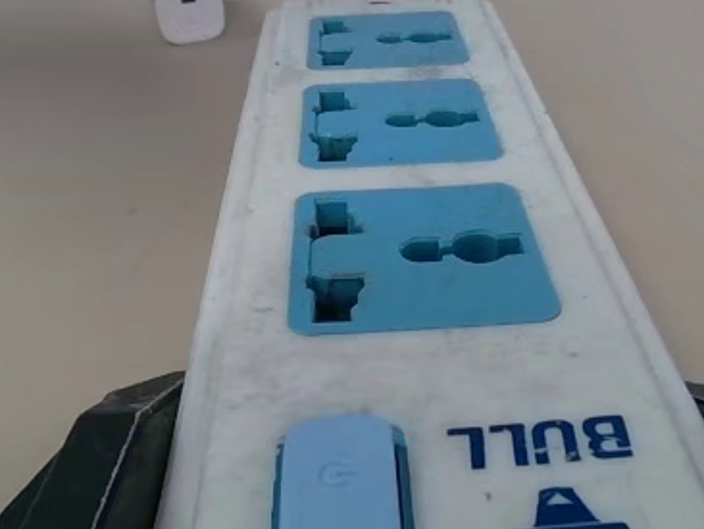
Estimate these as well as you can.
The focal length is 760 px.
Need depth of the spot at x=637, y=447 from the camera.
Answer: Roughly 71 mm from the viewpoint.
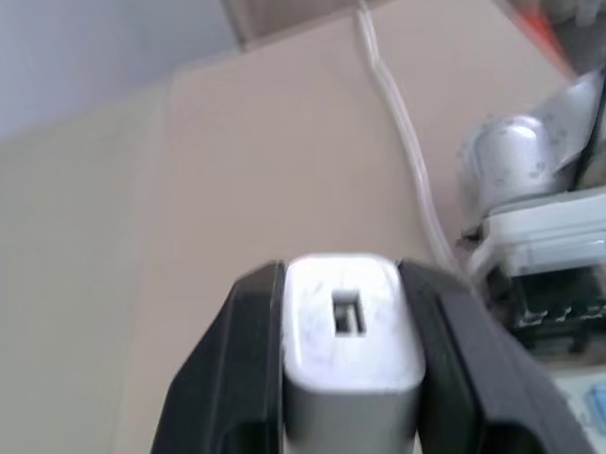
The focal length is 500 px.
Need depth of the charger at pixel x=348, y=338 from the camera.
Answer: Roughly 77 mm from the viewpoint.
